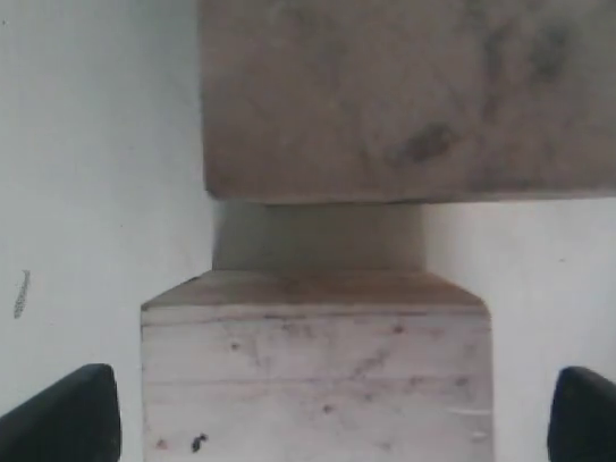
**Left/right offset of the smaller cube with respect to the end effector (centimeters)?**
0.3 centimeters to the left

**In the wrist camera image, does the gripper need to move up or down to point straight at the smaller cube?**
Up

